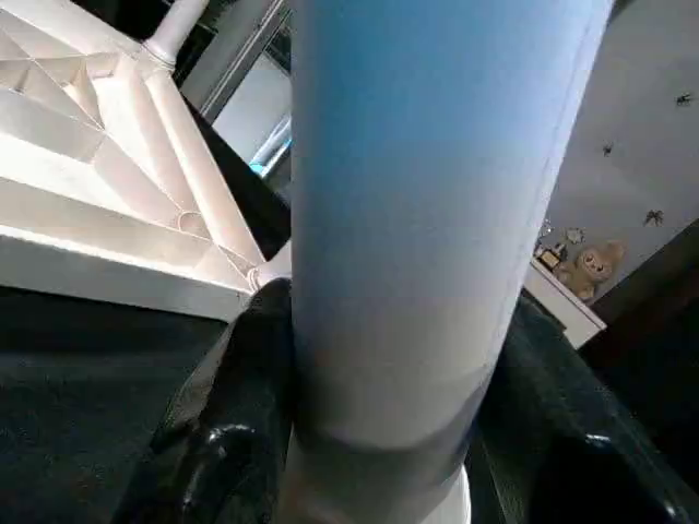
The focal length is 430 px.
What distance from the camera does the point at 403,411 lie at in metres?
0.076

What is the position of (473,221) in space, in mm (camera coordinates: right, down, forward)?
(18, -6, 61)

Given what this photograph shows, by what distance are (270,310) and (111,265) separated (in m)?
0.247

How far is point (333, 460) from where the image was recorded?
84 mm

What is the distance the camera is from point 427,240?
0.201 feet

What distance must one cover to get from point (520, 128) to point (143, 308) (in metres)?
0.312

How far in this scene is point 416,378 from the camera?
0.073m

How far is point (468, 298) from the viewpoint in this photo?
0.221 ft

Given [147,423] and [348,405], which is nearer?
[348,405]

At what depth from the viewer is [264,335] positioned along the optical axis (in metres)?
0.079

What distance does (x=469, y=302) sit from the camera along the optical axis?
0.068 m

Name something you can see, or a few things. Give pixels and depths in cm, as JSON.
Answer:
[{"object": "tube", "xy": [404, 217], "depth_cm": 6.0}]

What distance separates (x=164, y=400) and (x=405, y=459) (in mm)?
216

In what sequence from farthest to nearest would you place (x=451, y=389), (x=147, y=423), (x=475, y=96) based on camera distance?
(x=147, y=423)
(x=451, y=389)
(x=475, y=96)

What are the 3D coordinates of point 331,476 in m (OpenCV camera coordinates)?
(-0.003, 0.043, 0.086)

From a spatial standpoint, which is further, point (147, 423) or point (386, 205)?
point (147, 423)

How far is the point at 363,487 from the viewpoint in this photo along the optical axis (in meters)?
0.086
